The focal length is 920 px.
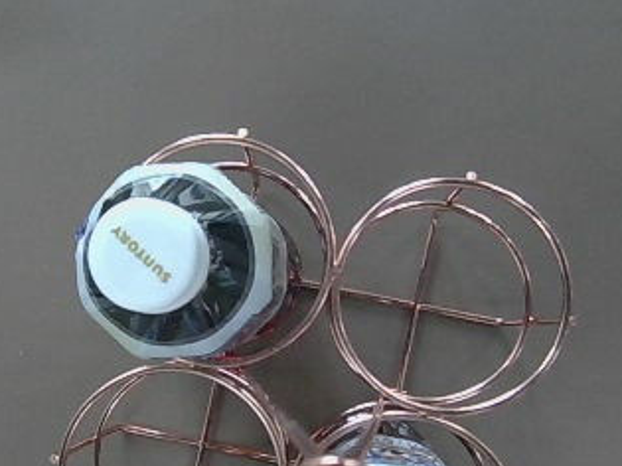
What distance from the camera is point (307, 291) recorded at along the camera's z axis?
1.480 ft

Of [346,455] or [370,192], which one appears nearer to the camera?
[346,455]

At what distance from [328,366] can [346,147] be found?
10.8cm

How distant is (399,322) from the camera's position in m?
0.452

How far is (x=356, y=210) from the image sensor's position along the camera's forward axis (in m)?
0.457

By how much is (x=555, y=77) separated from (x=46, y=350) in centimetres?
28.4

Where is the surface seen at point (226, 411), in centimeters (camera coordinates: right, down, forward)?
(-4.2, 8.8, 44.7)

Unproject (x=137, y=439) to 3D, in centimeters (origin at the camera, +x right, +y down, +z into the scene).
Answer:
(-8.6, 10.2, 44.5)

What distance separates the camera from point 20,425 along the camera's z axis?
0.445 metres

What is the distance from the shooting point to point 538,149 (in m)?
0.461

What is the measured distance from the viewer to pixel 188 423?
44.6 cm

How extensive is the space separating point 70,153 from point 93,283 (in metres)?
0.175

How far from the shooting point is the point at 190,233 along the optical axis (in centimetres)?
29.7

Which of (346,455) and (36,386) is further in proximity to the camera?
(36,386)

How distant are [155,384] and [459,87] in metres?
0.209

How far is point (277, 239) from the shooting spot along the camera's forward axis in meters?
0.375

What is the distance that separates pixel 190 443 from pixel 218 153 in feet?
0.475

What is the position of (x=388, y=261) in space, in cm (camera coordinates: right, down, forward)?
(3.7, 1.4, 45.5)

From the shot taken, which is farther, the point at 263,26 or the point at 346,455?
the point at 263,26

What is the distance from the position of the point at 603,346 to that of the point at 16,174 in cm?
30.1

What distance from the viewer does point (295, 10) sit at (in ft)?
1.531
